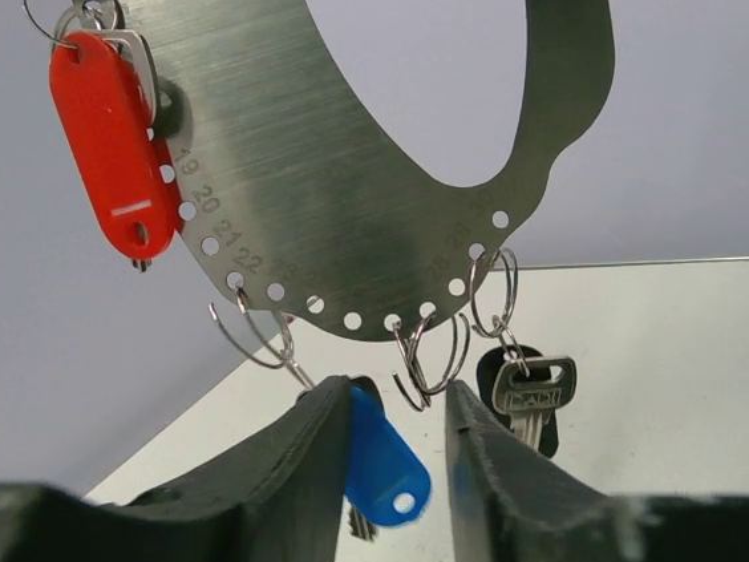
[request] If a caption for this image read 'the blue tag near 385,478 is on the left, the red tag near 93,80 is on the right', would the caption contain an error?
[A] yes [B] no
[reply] A
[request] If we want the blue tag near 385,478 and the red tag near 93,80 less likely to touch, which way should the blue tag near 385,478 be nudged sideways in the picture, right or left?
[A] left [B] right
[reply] B
